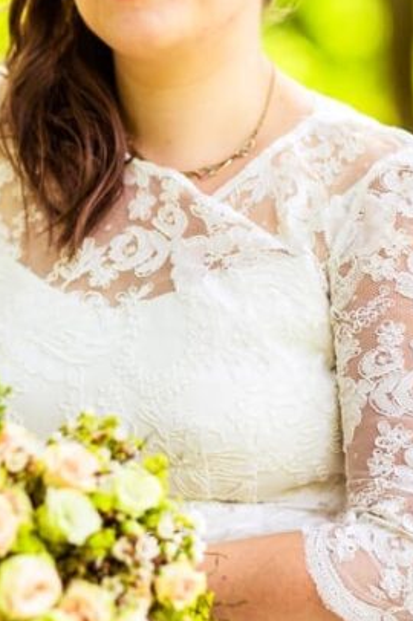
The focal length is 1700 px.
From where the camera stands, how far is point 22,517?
2024 mm

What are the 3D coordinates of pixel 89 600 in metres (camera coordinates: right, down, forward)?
(-0.14, 0.34, 1.99)

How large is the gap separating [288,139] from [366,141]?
143 millimetres

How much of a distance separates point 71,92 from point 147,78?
15 centimetres

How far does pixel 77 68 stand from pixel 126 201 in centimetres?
33

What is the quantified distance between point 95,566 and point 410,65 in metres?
6.33

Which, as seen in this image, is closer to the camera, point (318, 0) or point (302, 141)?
point (302, 141)

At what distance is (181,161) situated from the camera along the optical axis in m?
2.93

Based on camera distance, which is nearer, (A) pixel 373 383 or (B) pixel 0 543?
(B) pixel 0 543

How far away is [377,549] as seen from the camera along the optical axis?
2489 millimetres

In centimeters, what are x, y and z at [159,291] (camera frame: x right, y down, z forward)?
(-8, -3, 277)

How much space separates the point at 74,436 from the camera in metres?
2.21

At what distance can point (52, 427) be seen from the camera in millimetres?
2758

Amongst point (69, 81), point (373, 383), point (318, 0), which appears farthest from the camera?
point (318, 0)

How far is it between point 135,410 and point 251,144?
51cm

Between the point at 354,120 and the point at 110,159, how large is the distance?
42 cm

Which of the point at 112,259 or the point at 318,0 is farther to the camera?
the point at 318,0

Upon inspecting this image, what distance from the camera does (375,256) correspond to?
260cm

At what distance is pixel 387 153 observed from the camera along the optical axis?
2.70 metres

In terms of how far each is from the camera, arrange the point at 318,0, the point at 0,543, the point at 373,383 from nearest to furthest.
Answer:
1. the point at 0,543
2. the point at 373,383
3. the point at 318,0

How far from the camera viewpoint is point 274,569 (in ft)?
8.21

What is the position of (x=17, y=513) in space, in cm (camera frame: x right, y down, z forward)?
(-23, 24, 203)

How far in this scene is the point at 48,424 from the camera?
276 cm
